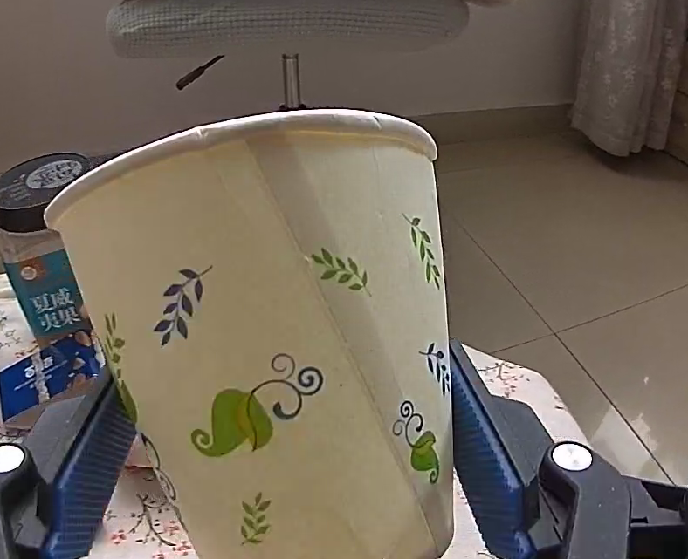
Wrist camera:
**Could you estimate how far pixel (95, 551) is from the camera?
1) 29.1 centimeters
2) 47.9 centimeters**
1)

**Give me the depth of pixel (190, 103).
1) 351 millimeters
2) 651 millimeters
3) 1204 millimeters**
3)

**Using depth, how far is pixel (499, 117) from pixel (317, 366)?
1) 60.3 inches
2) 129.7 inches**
1)

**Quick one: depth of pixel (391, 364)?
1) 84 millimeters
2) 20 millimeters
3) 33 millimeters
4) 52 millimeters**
1)

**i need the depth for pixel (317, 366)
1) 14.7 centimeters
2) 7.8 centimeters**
2)

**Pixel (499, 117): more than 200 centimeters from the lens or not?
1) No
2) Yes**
1)

